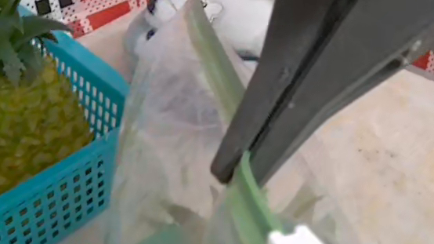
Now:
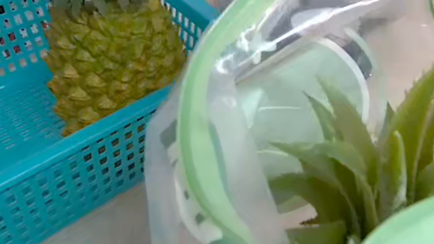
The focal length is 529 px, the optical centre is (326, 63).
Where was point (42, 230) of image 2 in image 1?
out of view
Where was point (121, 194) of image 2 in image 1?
out of view
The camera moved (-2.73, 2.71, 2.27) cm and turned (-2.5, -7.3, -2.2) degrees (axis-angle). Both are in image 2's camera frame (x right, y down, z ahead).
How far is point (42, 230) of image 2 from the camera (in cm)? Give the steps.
Same point in image 1: out of view, so can't triangulate
Depth ≈ 40.4 cm
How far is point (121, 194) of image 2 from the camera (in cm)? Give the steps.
Same point in image 1: out of view, so can't triangulate
Depth ≈ 45.3 cm
